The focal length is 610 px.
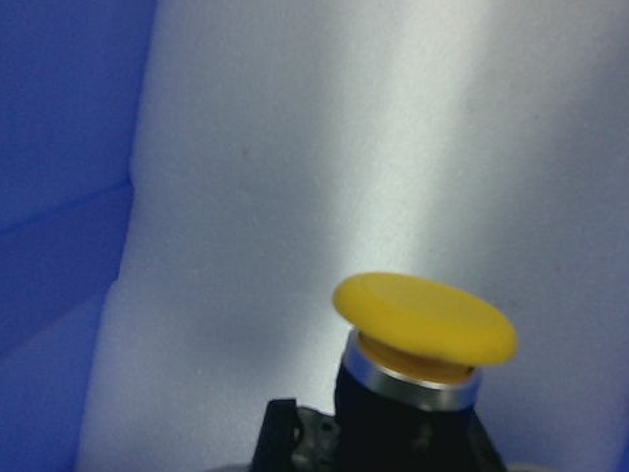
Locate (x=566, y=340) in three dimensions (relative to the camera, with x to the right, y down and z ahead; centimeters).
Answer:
(8.0, 3.3, 19.4)

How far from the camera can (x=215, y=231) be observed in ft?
0.64

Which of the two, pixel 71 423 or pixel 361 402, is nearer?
pixel 361 402

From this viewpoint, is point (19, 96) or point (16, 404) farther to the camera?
point (16, 404)

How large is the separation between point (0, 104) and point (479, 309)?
110 millimetres

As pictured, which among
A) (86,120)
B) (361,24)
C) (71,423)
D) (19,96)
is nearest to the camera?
(19,96)

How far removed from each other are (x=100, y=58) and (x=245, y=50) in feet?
0.15

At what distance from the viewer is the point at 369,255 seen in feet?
0.63

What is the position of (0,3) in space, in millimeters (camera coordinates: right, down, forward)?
(-56, -42, 109)

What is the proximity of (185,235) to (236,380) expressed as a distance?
51 millimetres

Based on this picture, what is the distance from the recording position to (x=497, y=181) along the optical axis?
0.19 metres

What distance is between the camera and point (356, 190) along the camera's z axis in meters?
0.19

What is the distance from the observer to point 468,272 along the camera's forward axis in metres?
0.19

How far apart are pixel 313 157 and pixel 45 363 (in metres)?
0.10

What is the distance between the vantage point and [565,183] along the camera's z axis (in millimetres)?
184

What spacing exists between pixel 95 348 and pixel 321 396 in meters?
0.08

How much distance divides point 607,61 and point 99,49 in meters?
0.14

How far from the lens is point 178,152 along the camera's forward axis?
190mm

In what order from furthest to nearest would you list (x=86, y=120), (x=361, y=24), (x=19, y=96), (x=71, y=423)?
(x=71, y=423) > (x=361, y=24) > (x=86, y=120) > (x=19, y=96)

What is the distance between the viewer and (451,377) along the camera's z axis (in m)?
0.13

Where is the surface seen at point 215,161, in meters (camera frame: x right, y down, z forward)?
(-0.031, -0.023, 0.190)

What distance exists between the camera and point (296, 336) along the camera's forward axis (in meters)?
0.20

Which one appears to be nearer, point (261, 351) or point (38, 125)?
point (38, 125)
